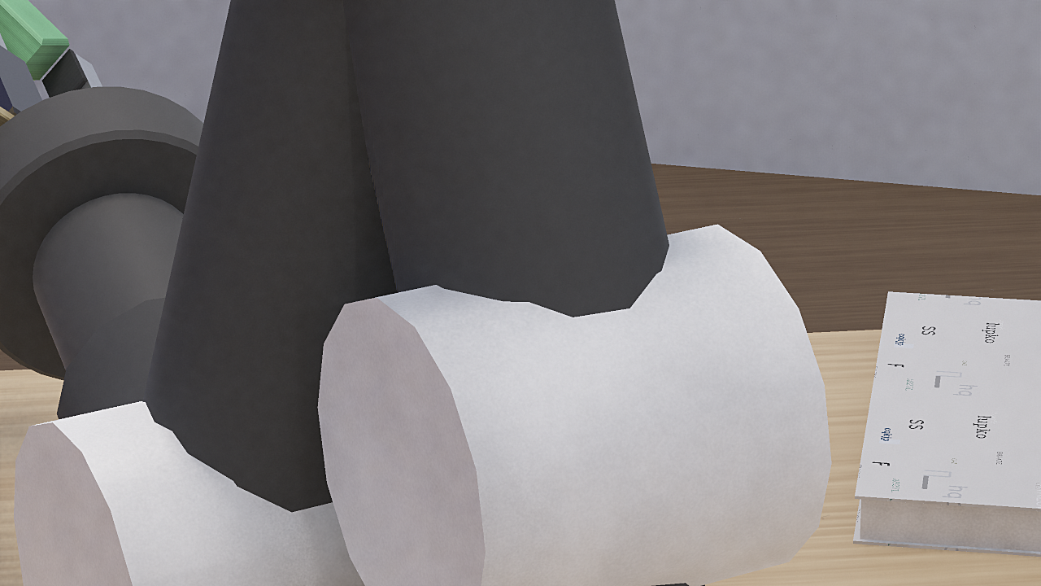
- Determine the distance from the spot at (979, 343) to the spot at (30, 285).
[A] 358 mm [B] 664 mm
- A
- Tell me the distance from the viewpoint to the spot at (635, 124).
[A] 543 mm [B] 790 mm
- B
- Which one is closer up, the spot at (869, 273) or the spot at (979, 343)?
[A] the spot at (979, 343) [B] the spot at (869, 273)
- A
